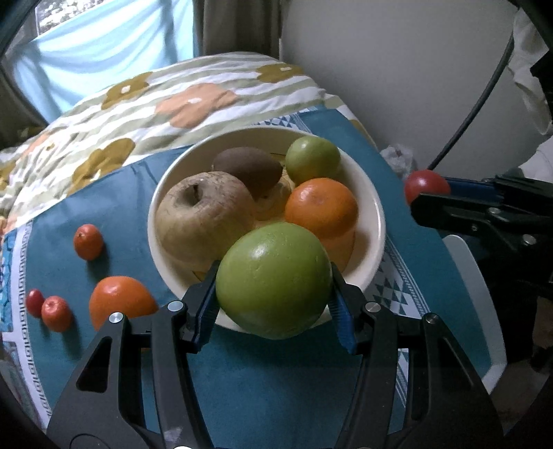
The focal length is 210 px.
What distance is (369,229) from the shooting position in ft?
0.554

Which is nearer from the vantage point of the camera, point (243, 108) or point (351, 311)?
point (351, 311)

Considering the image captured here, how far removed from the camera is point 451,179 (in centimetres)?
9.9

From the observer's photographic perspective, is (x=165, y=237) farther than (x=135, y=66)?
No

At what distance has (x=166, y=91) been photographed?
2.189ft

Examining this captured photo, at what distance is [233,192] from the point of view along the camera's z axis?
0.130m

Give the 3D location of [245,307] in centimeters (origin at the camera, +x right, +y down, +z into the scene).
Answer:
(-1.1, 3.6, 7.3)

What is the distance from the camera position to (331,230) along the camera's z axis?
145mm

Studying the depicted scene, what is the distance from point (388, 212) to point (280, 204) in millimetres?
116

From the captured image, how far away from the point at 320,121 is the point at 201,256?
0.248 m

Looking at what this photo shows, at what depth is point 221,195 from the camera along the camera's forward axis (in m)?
0.125

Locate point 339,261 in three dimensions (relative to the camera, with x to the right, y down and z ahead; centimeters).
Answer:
(5.4, 4.2, 16.9)

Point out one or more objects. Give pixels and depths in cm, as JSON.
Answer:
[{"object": "smaller green fruit", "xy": [312, 158], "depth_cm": 17.7}, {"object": "cream bowl", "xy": [374, 203], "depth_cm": 17.4}, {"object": "dull brownish apple", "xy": [204, 217], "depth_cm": 11.8}, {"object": "large green apple", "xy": [275, 279], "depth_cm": 7.3}, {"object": "teal woven cloth", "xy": [113, 207], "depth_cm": 19.0}, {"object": "fuzzy-looking brown kiwi", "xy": [247, 170], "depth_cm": 17.9}]

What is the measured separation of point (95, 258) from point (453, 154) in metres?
0.857

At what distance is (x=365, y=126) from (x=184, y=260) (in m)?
0.906

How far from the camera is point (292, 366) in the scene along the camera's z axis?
0.421 feet

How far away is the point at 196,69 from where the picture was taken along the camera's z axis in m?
0.758

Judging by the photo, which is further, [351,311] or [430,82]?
[430,82]
